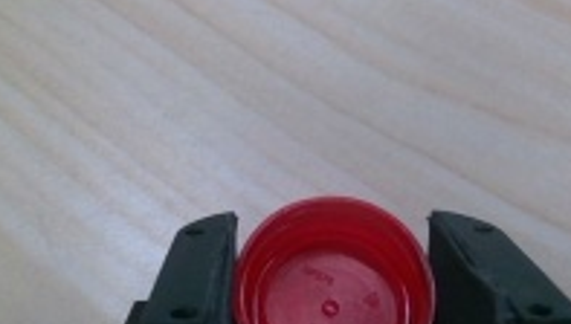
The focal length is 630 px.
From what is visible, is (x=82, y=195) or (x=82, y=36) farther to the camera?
(x=82, y=36)

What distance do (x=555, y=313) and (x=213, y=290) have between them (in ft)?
0.13

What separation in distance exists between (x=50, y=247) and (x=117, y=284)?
0.02 meters

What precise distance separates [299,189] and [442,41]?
4.9 centimetres

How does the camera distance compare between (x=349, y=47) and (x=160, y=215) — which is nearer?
(x=160, y=215)

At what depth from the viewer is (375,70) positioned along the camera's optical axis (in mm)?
140

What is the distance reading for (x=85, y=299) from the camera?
11.3cm

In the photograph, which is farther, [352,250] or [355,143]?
[355,143]

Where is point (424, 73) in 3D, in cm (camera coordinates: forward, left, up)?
(13.9, -3.0, 1.9)

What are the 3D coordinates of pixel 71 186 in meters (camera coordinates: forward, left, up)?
(0.125, 0.043, -0.005)

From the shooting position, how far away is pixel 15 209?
0.402 ft

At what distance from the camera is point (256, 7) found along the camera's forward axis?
0.15m

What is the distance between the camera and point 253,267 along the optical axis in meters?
0.09

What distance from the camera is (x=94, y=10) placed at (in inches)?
5.91

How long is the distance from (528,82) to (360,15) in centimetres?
4.0

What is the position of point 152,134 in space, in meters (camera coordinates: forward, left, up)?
(0.132, 0.028, 0.005)

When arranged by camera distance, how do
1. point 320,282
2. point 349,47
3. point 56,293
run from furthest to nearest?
point 349,47
point 56,293
point 320,282

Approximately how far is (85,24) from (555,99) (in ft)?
0.34

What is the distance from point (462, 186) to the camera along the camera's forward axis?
0.12 m

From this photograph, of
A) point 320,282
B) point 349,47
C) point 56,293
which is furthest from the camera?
point 349,47

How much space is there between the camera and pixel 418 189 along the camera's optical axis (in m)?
0.12

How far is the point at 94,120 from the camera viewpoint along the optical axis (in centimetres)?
13.4
